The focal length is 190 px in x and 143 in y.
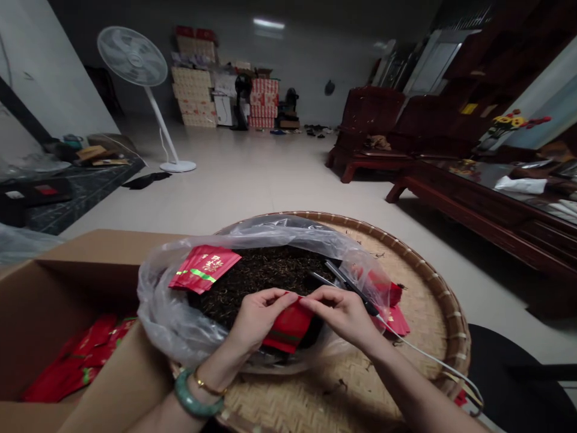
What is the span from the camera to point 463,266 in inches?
50.63

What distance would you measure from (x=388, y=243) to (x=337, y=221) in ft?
0.662

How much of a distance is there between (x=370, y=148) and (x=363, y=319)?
2297mm

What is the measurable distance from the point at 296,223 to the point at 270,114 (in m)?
4.546

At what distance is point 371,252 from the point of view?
0.652 meters

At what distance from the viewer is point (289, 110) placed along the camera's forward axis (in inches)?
180.02

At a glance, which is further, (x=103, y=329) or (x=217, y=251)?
(x=103, y=329)

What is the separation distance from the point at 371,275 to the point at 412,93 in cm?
448.4

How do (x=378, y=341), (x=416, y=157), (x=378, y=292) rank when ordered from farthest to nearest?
(x=416, y=157)
(x=378, y=292)
(x=378, y=341)

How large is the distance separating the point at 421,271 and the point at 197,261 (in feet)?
1.995

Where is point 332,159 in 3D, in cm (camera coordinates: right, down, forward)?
(53.3, -92.3, 227.3)

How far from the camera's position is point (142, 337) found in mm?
354

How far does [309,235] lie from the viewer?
1.519ft

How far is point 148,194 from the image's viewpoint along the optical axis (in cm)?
158.4

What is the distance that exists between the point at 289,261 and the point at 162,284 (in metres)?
0.261

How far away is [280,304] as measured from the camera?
0.275m

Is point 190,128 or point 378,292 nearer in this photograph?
point 378,292

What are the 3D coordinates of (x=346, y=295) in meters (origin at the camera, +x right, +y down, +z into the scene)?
(0.085, 0.152, 0.271)

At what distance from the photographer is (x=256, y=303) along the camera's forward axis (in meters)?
0.281

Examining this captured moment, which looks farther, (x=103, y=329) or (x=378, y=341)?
(x=103, y=329)

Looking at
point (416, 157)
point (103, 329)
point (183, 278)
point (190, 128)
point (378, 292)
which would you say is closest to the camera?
point (183, 278)

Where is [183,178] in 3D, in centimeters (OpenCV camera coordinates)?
(-107.2, -51.2, 192.5)

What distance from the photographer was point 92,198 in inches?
53.15
